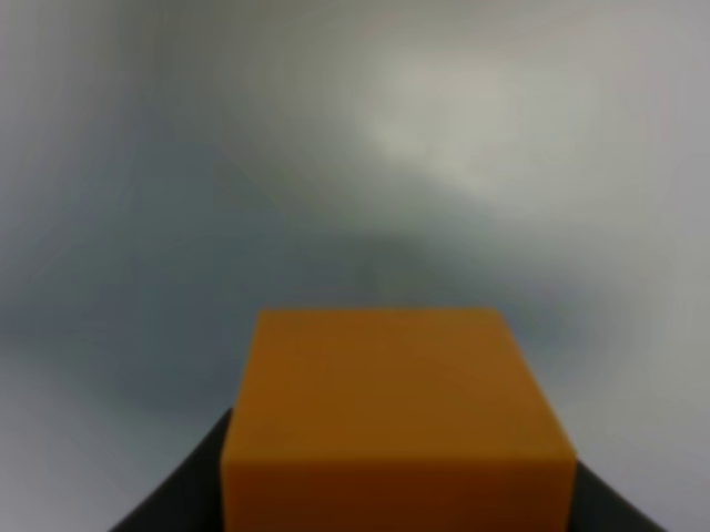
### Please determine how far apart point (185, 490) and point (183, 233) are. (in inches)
2.7 in.

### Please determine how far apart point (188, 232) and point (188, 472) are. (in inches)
2.6 in.

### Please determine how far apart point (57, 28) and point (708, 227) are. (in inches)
5.2 in.

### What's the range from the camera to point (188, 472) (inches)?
3.4 in.

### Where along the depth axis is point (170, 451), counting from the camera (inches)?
6.2 in.

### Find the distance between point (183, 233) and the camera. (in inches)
5.5 in.

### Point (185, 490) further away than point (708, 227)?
No.

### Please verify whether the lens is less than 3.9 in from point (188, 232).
No.

